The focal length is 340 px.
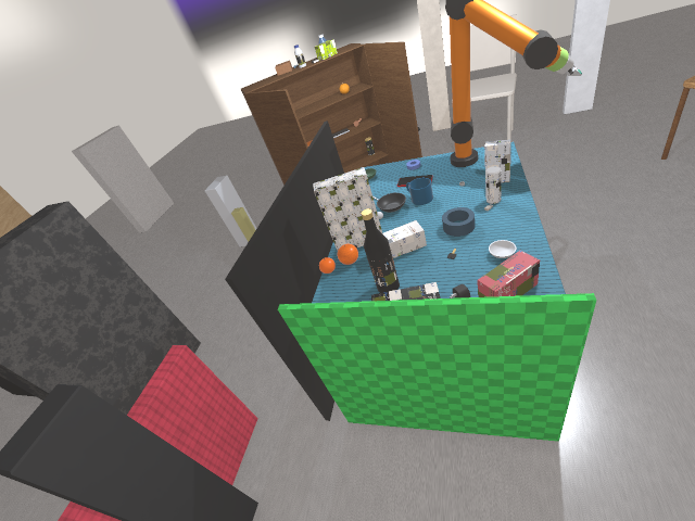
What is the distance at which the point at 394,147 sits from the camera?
2561 millimetres

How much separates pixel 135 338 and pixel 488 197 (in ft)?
5.690

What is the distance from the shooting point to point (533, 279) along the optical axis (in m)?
0.955

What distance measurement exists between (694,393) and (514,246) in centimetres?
85.7

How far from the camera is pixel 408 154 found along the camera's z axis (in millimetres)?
2452

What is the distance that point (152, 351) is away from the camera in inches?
69.43

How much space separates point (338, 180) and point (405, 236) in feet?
0.993

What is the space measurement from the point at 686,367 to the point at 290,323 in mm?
1454

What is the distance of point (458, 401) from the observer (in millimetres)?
1150

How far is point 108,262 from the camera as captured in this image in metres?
1.580

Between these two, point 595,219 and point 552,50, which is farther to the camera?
point 595,219

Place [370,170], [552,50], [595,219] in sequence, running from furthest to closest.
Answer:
[595,219]
[370,170]
[552,50]

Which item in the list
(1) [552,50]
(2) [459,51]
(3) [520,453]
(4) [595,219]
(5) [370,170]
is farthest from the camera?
(4) [595,219]

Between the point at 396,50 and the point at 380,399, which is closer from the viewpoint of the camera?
the point at 380,399

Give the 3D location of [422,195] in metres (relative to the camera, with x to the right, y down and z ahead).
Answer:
(0.310, -0.266, 1.409)

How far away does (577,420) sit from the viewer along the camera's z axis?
123.4 cm

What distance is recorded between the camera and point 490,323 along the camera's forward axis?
0.856m

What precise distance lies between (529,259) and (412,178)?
80.2cm

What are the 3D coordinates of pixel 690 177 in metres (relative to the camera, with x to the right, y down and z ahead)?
(1.969, -0.477, 1.969)

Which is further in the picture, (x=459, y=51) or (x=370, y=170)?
(x=370, y=170)

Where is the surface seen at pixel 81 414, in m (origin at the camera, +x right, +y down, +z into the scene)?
(-0.589, 0.341, 0.760)

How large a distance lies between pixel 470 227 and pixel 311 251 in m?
0.635

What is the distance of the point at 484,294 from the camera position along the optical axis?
3.071ft
